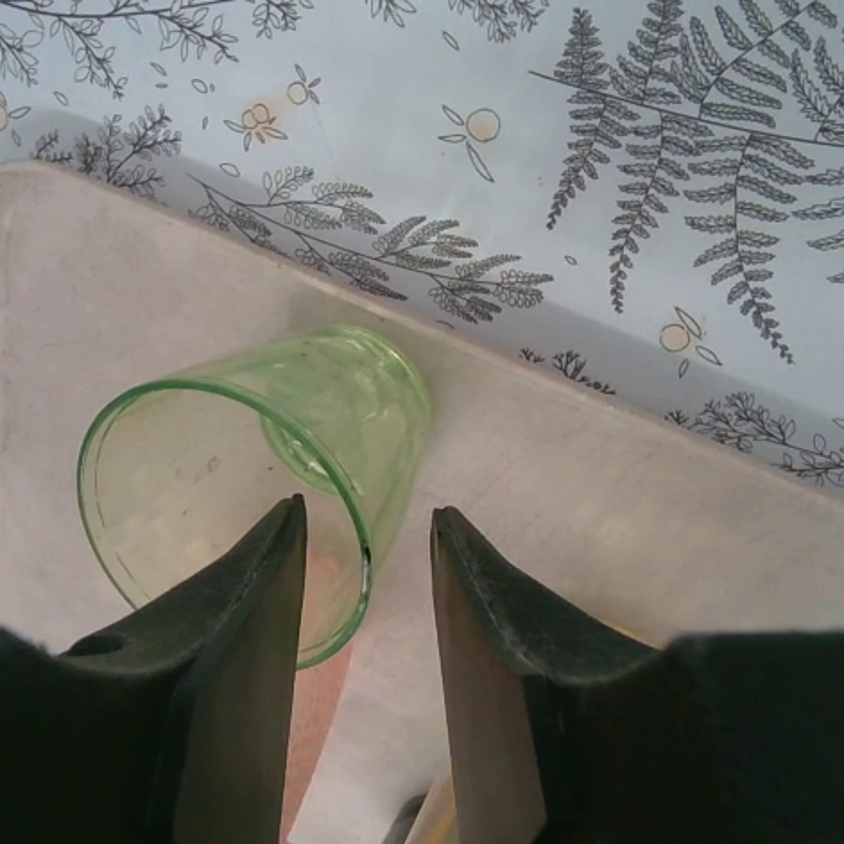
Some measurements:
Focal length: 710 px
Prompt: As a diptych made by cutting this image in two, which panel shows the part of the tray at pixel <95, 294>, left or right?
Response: left

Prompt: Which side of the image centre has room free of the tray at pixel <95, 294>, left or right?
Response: right

